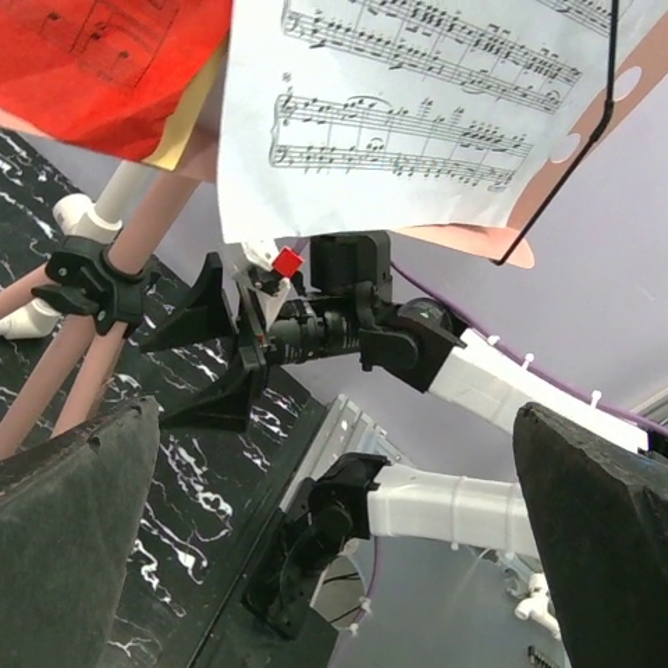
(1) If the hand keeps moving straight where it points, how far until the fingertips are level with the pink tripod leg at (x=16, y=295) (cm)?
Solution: 14.8 centimeters
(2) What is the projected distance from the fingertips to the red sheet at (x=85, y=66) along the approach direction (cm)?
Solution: 8.6 centimeters
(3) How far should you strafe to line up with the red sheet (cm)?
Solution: left: 7.1 centimeters
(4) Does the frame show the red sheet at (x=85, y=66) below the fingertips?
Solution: no
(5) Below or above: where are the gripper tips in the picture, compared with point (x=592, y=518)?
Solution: above
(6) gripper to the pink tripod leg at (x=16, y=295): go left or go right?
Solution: left
